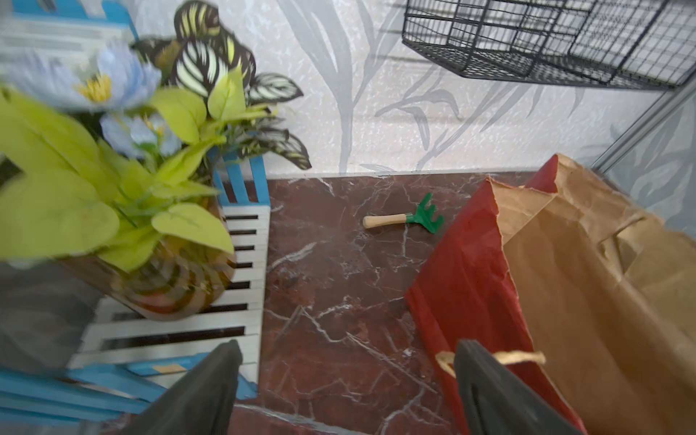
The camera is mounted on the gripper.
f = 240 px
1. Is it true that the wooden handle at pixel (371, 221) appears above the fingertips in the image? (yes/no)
Yes.
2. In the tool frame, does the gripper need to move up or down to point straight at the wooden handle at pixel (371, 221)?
Move the gripper down.
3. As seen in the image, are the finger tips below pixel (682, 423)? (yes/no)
No.
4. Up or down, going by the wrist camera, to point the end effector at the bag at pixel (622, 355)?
Go down.
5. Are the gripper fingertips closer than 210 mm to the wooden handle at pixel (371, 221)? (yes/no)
no
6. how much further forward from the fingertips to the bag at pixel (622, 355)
It's 89 mm.
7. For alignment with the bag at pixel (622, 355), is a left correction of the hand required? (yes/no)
no
